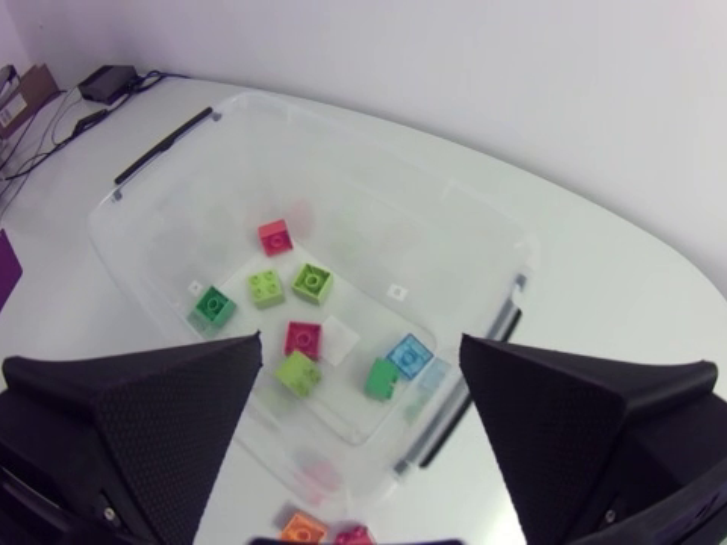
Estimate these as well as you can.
The camera sees the container at pixel 347,137 at a depth of 24.1 cm.
As far as I can tell, the point at 480,429 is 29.0 cm from the camera.
The lime brick at pixel 297,371 sits 28.6 cm from the camera.
Between the lime brick at pixel 297,371 and the point at 390,258, the distance is 12.8 cm.
Comparing the point at 599,329 and the point at 556,176, the smaller distance from the camera belongs to the point at 599,329.
Of the point at 191,99 and the point at 650,140, the camera is farther from the point at 191,99.
The point at 390,258 has a depth from the camera of 30.1 cm.
The distance separating the point at 191,99 and the container at pixel 347,137 is roughly 56.8 cm.
